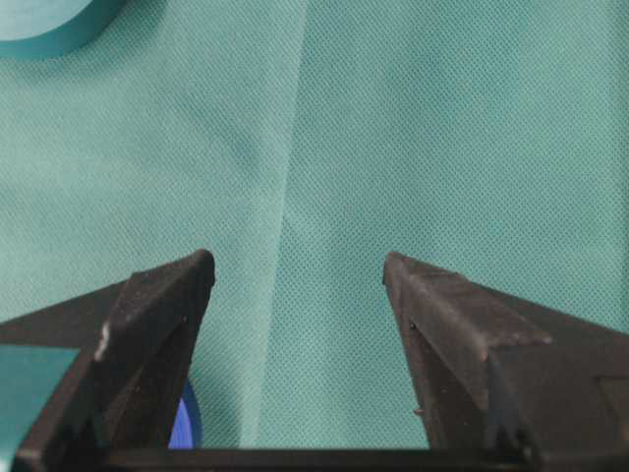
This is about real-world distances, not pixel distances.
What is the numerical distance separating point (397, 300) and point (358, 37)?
0.385 ft

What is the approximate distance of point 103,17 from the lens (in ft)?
0.718

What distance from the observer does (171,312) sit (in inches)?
4.80

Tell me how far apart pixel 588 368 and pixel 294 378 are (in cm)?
14.1

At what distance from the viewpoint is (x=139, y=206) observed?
0.723ft

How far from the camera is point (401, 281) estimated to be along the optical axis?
0.140 meters

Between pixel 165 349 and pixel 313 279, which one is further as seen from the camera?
pixel 313 279

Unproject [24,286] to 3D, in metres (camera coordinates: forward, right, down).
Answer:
(0.218, -0.098, 0.014)

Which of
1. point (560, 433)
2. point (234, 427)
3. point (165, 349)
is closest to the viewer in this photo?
point (560, 433)

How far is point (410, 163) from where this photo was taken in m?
0.221

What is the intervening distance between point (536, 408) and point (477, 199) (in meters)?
0.149

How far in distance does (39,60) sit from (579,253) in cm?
19.9

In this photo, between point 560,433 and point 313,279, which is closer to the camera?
point 560,433

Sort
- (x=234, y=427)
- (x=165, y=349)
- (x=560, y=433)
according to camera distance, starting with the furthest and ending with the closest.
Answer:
(x=234, y=427), (x=165, y=349), (x=560, y=433)

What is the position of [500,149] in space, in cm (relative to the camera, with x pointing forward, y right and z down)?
(22.1, 6.6, -3.3)

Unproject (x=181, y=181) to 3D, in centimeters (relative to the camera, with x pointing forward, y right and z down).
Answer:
(22.1, -4.5, -2.2)

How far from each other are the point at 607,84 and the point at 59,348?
20.6cm

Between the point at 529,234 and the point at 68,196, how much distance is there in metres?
0.159

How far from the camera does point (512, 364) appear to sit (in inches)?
3.34

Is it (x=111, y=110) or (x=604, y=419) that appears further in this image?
(x=111, y=110)

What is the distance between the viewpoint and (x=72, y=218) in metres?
0.220

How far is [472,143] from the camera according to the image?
22.2cm

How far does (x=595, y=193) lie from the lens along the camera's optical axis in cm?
22.0
